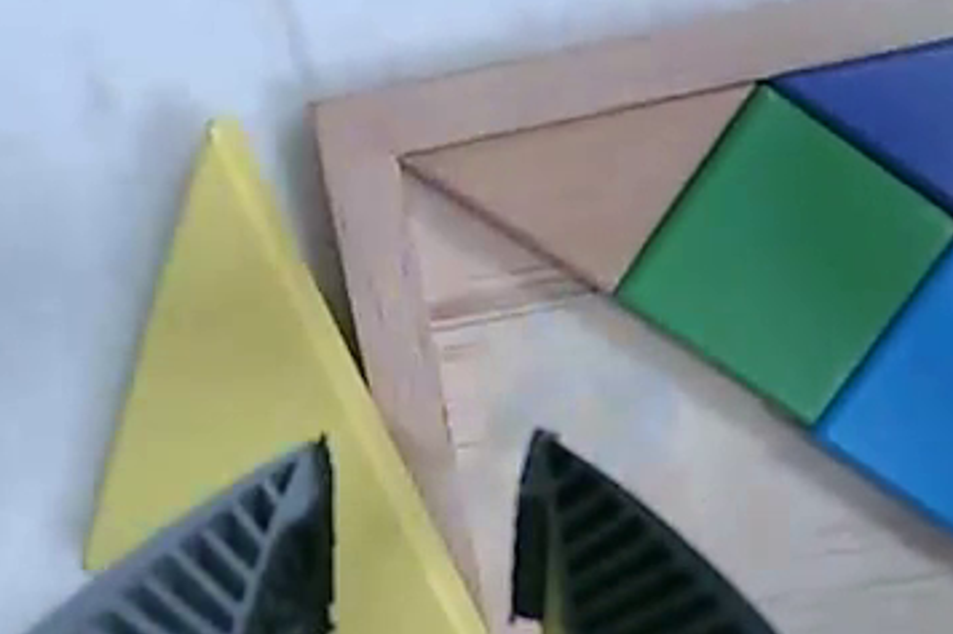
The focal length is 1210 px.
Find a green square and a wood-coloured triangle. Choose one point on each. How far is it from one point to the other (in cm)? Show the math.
Green square: pixel (785, 252), depth ≈ 16.4 cm
Wood-coloured triangle: pixel (579, 177), depth ≈ 16.4 cm
Gap across the image ≈ 3.0 cm
Depth gap = 16.4 - 16.4 = 0.0 cm
Total distance = √(gap across the image² + depth gap²) = √(3.0² + 0.0²) = 3.0 cm
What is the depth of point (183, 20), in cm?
16.5
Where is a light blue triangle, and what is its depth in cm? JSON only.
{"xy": [914, 405], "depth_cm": 16.8}
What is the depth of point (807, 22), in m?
0.16
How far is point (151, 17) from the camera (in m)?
0.16
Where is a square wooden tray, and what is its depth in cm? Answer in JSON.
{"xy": [726, 60], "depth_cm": 16.2}
